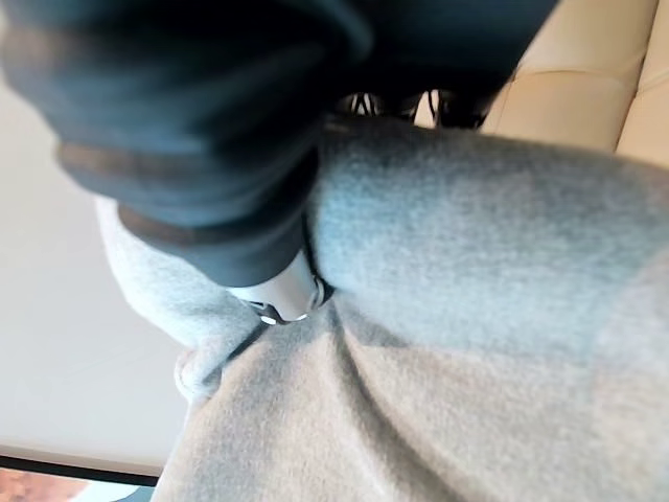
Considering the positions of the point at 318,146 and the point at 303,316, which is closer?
the point at 318,146

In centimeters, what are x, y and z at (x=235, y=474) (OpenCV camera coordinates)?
(-2.5, 6.2, 9.7)

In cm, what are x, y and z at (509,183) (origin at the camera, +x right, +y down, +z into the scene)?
(4.1, -1.8, 7.1)

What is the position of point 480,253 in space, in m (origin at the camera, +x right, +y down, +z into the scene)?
(0.036, -0.003, 0.075)

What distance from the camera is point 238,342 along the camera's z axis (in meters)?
0.108

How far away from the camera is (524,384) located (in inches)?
3.21

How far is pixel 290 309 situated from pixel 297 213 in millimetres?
34

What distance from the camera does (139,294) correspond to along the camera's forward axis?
9.5cm

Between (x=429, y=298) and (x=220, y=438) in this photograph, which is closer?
(x=429, y=298)

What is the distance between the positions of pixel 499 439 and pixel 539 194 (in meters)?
0.057

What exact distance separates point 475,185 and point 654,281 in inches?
1.73

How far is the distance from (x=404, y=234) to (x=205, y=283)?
0.180 ft

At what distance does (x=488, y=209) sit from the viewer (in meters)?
0.072

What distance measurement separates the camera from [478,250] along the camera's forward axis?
0.075m

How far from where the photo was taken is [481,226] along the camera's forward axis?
7.3 centimetres

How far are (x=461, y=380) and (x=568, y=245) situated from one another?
40 mm

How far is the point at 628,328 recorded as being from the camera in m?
0.075

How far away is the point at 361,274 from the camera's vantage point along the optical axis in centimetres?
8.3

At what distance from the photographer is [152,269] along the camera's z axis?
87 millimetres

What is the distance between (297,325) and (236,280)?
0.115 feet

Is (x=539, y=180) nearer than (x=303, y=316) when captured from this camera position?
Yes
